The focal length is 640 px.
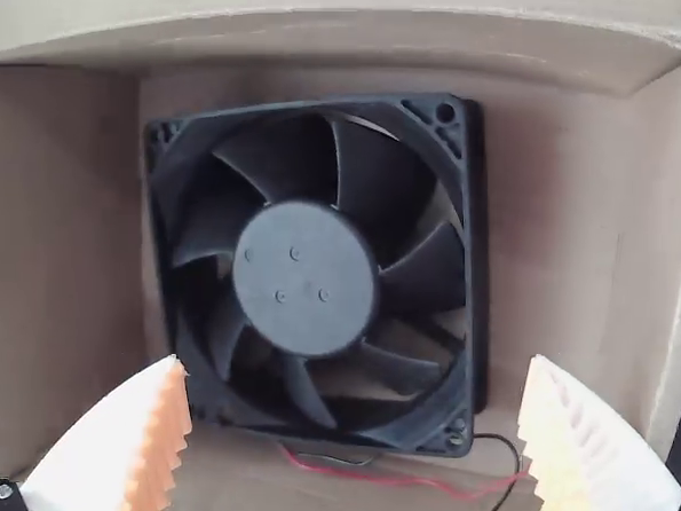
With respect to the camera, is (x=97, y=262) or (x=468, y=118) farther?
(x=97, y=262)

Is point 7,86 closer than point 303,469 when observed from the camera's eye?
Yes

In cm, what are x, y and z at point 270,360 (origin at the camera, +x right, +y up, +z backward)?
(-2.2, -3.3, -19.5)

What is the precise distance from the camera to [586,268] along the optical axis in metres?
0.170

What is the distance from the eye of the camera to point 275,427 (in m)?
0.186

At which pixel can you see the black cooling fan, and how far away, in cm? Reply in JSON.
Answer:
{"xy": [317, 285], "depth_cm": 16.5}

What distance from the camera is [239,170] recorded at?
0.172m

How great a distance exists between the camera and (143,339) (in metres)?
0.223

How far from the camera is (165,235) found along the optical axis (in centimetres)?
18.4

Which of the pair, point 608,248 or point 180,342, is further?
point 180,342

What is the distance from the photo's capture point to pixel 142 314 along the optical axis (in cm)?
22.1

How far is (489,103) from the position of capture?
170 millimetres

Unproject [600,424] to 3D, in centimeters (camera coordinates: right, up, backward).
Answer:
(4.9, -3.2, -10.7)

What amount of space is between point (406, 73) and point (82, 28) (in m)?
0.099

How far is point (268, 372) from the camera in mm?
195

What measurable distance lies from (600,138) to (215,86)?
0.397 feet

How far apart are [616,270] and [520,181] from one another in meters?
0.038

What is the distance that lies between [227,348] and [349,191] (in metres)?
0.063
